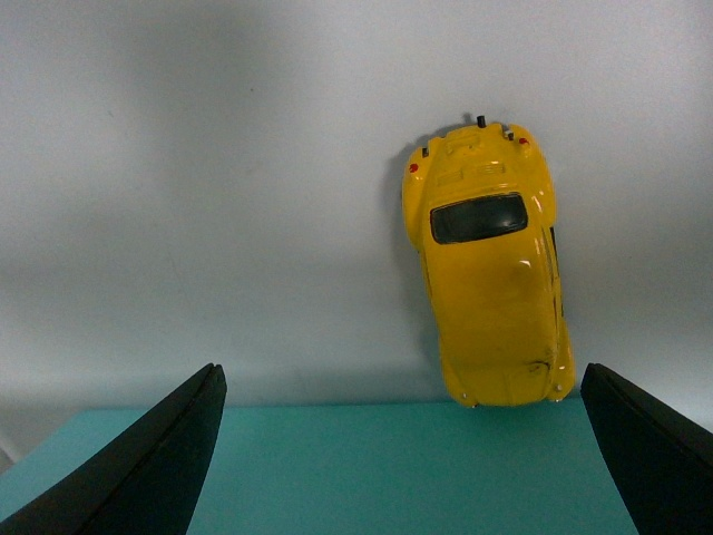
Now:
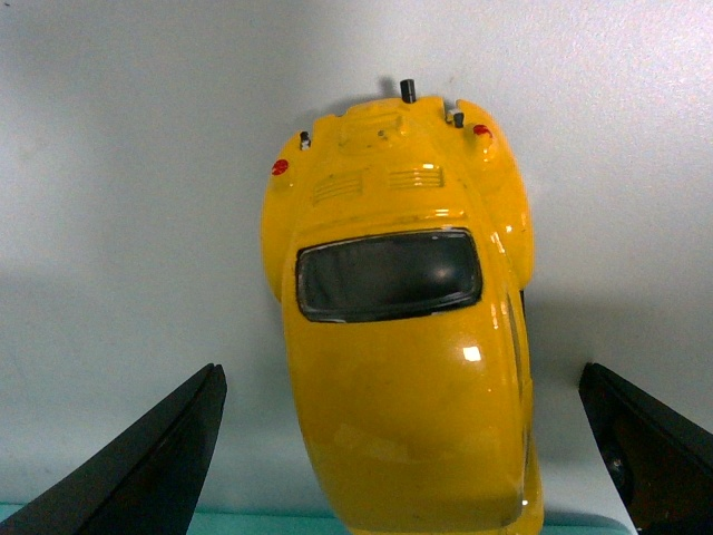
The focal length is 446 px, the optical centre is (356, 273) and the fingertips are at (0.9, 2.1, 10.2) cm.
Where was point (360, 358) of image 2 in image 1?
[466, 259]
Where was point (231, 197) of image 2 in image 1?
[371, 191]
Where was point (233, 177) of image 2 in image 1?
[372, 179]
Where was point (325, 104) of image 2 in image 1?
[432, 130]
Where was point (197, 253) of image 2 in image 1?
[353, 228]
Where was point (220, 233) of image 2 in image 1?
[365, 214]
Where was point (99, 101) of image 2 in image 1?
[297, 142]
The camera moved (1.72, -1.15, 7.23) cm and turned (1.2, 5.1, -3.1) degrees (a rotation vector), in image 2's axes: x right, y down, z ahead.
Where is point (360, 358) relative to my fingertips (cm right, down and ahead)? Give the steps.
Same point in image 1: (466, 259)
Lens distortion: small
Without the rotation = (466, 259) rotated by (-1.2, -5.1, 3.1) degrees = (425, 273)
Disparity in y = 273 - 358 = -85 px
Pixels from centre = 273 - 273 = 0 px
Depth = (focal length * move down - pixels from centre * move ahead) / disparity = (446 * (-1.15) - 0 * 7.23) / (-85) = (-512.9 - 0) / (-85) = -512.9 / (-85) = 6.0 cm
Right of the camera = (x - centre x) * depth / focal length = (360 - 356) * 6.0 / 446 = 0.1 cm
Down from the camera = (y - centre y) * depth / focal length = (358 - 273) * 6.0 / 446 = 1.1 cm
From the fingertips = (right, down, depth) - fingertips = (0.1, 1.1, 6.0) - (0.9, 2.1, 10.2) = (-0.8, -1.0, -4.2) cm
Would the fingertips close on that exact spot? no
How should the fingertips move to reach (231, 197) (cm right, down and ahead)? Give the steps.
Same point in image 1: (371, 191)
Lens distortion: small
Without the rotation = (371, 191) rotated by (-1.2, -5.1, 3.1) degrees = (335, 200)
Disparity in x = 335 - 231 = 104 px
Pixels from centre = 335 - 356 = -21 px
Depth = (focal length * move right - pixels from centre * move ahead) / disparity = (446 * 1.72 - (-21) * 7.23) / 104 = (767.12 - (-151.83)) / 104 = 918.95 / 104 = 8.8 cm
Right of the camera = (x - centre x) * depth / focal length = (231 - 356) * 8.8 / 446 = -2.5 cm
Down from the camera = (y - centre y) * depth / focal length = (197 - 273) * 8.8 / 446 = -1.5 cm
From the fingertips = (right, down, depth) - fingertips = (-2.5, -1.5, 8.8) - (0.9, 2.1, 10.2) = (-3.4, -3.6, -1.4) cm
Would the fingertips close on that exact spot? no
